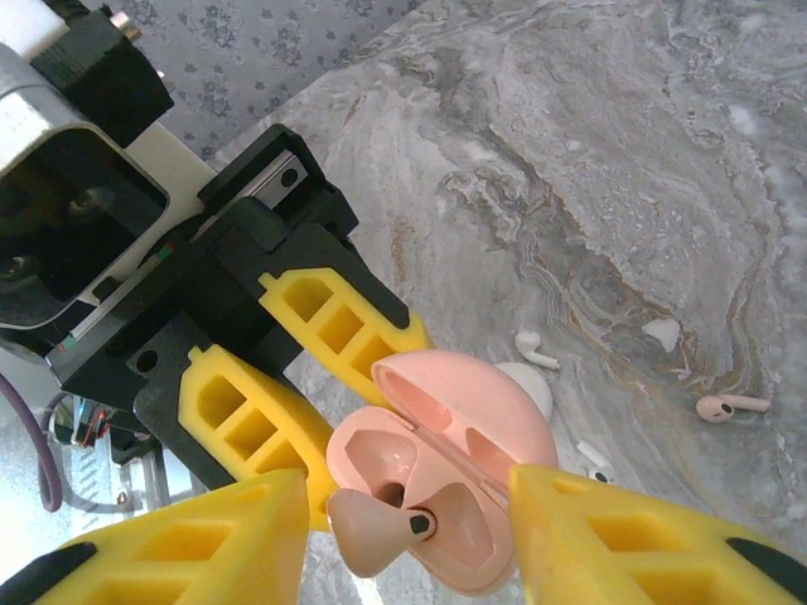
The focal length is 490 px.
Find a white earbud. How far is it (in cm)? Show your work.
Pixel: (527, 340)
Endpoints: (520, 331), (546, 367)
Apparent span = √((546 − 520)² + (367 − 331)²) = 44 px
True span ≈ 2.7 cm
Depth = focal length × true span ÷ apparent span = 490 × 2.7 ÷ 44 = 30.1 cm
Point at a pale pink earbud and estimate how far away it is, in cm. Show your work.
Pixel: (715, 409)
Endpoints: (696, 408), (768, 408)
Apparent span = 768 − 696 = 72 px
True span ≈ 3.4 cm
Depth = focal length × true span ÷ apparent span = 490 × 3.4 ÷ 72 = 23.1 cm
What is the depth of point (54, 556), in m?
0.06
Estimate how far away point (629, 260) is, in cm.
32.0
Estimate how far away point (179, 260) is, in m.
0.14
